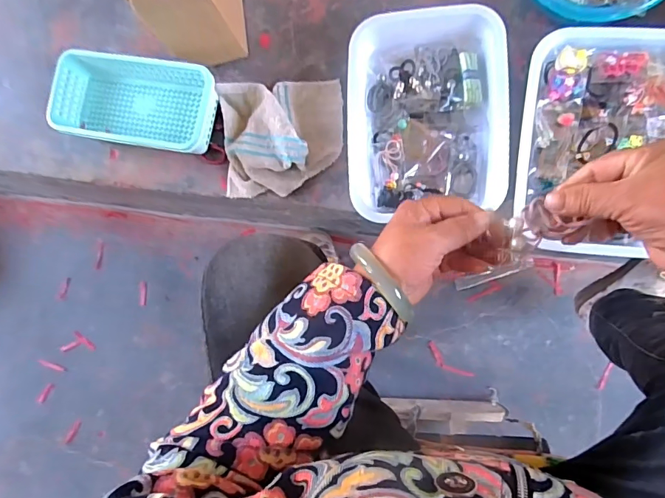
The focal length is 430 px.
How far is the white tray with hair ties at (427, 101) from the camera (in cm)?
61.2
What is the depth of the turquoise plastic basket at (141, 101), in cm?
67.7
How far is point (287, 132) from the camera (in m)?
0.631
